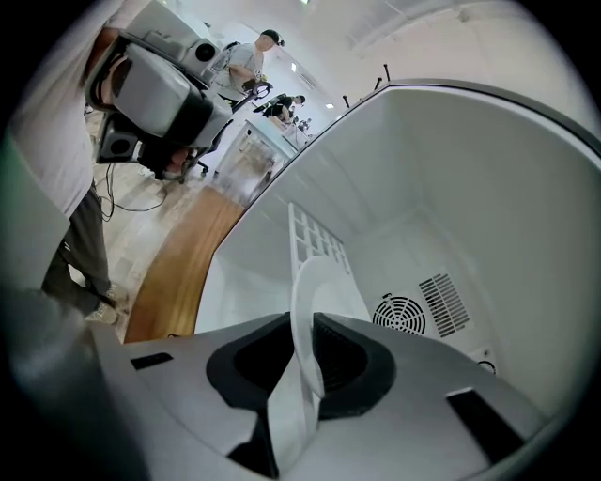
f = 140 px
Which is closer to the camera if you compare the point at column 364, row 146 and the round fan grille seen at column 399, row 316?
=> The point at column 364, row 146
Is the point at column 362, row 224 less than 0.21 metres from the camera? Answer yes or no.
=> No
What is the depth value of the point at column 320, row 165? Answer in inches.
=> 7.0 inches
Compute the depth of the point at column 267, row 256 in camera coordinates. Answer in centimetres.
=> 28.8 centimetres
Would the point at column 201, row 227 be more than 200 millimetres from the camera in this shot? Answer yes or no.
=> Yes
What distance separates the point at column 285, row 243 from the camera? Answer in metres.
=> 0.271 metres
